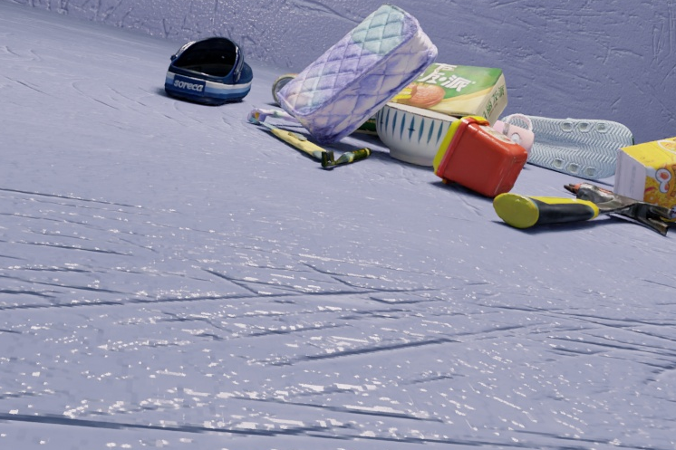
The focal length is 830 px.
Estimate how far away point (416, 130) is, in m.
1.026
